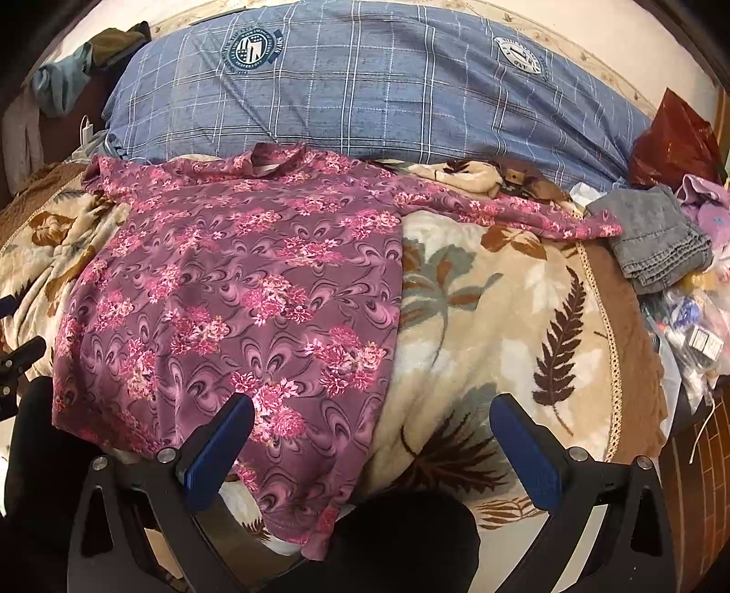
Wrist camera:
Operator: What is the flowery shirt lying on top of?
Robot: a leaf-patterned blanket
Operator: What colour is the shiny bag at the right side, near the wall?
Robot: The shiny bag is dark red.
Operator: I'd like the distance from the camera to the long blue checked pillow located at x=365, y=86.
Robot: 40.8 cm.
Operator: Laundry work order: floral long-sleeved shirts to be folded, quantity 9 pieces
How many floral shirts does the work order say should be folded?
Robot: 9 pieces
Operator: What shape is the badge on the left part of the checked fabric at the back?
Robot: The badge is round.
